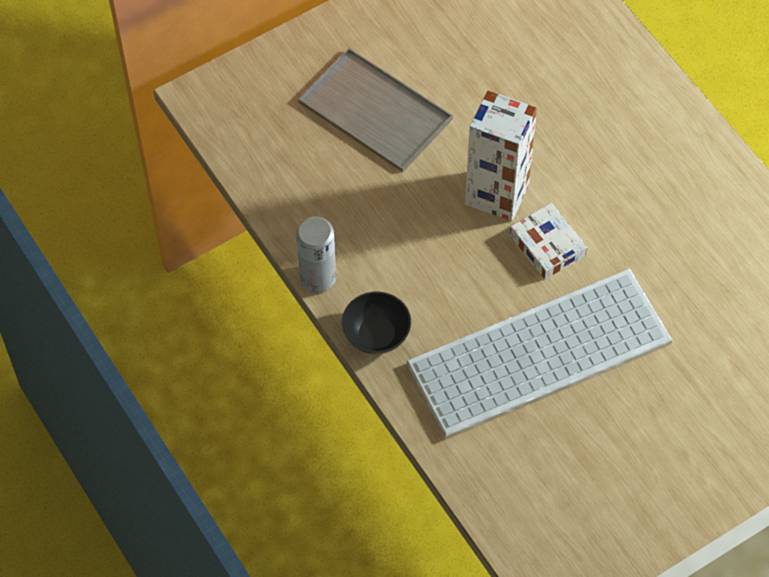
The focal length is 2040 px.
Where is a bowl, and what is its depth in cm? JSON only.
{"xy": [376, 322], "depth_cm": 293.6}
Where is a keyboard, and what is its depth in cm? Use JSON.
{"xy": [537, 353], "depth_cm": 289.6}
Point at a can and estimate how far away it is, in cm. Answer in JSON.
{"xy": [316, 254], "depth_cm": 286.3}
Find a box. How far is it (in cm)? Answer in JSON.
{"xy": [500, 155], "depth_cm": 288.3}
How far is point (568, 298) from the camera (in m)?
2.942
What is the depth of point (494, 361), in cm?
288.9
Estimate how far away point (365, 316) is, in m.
2.938
